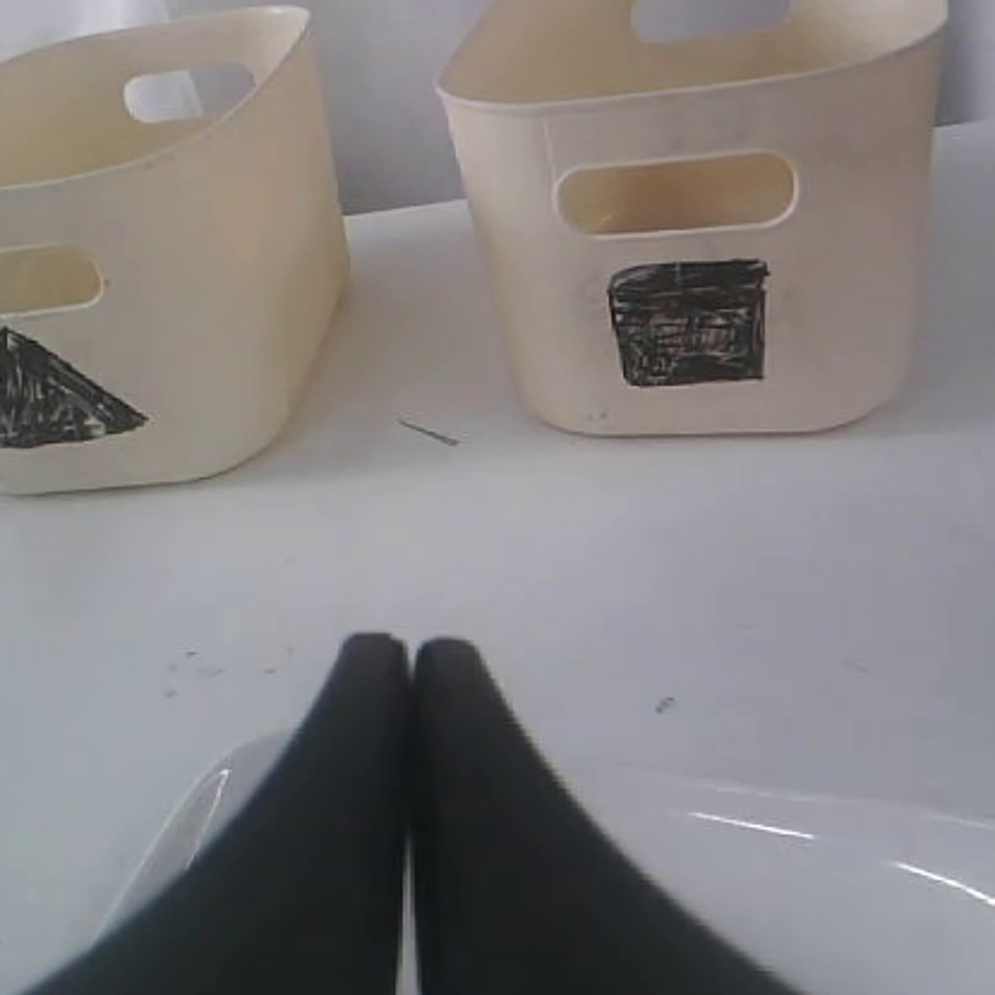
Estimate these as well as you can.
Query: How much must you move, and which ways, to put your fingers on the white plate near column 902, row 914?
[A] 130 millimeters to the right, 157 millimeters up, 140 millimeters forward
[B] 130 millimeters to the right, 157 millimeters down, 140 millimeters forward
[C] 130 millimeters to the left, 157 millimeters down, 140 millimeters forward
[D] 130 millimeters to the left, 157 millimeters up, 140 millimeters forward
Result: B
